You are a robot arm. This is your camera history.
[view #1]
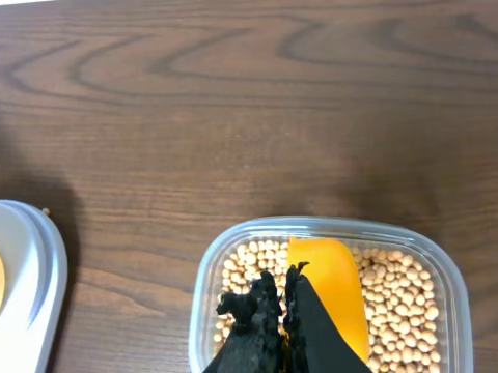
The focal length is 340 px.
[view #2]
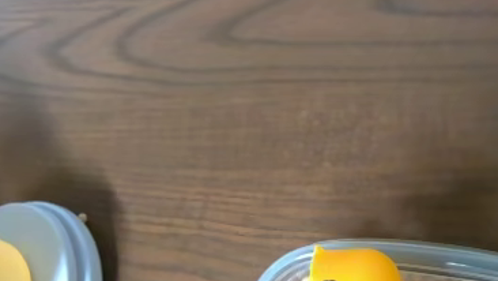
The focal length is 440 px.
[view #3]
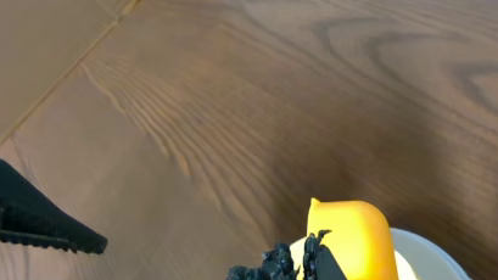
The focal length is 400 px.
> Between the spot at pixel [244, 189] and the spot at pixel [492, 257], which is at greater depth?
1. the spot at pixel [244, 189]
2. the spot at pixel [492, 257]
1
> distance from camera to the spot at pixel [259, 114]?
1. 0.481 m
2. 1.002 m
1
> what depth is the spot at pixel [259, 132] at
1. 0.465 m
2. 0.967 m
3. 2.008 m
1
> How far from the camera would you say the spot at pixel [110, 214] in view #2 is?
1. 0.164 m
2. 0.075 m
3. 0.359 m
3
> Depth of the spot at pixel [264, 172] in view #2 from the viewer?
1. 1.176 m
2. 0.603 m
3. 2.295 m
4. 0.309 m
4
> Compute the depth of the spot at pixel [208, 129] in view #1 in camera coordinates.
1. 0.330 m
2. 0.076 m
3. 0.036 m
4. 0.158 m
1
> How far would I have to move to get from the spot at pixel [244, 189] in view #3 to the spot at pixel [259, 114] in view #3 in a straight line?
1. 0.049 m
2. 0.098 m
2
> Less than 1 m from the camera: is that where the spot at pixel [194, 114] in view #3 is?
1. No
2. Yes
2
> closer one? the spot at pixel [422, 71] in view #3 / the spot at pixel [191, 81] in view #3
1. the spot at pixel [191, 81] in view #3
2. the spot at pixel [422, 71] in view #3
2
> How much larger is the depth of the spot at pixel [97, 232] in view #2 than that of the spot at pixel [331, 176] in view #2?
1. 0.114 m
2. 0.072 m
2
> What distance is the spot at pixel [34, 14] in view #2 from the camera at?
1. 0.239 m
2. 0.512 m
2
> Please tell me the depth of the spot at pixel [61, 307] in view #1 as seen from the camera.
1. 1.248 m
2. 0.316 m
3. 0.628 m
2
